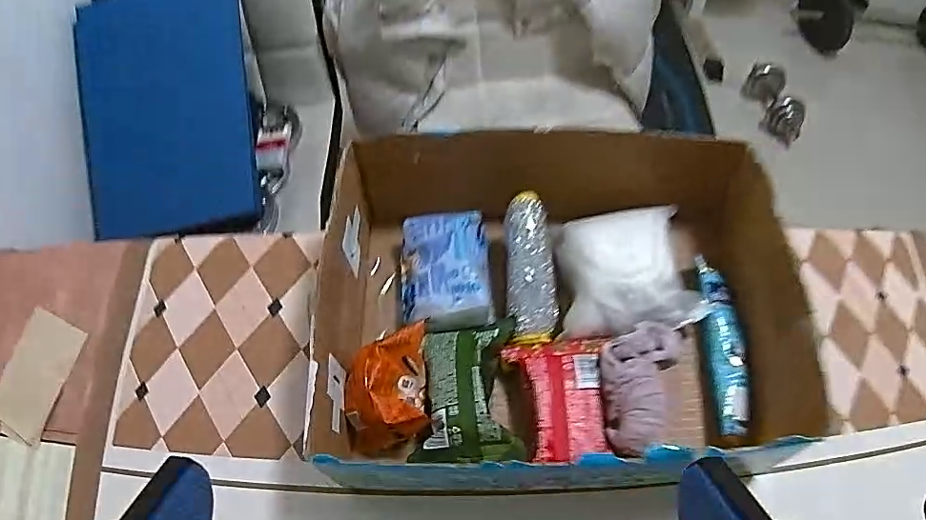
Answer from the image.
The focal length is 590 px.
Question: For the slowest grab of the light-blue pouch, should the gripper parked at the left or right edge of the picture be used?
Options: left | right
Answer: left

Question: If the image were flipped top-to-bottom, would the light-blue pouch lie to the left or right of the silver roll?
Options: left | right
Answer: right

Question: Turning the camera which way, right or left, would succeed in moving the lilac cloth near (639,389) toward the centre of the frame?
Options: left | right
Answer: right

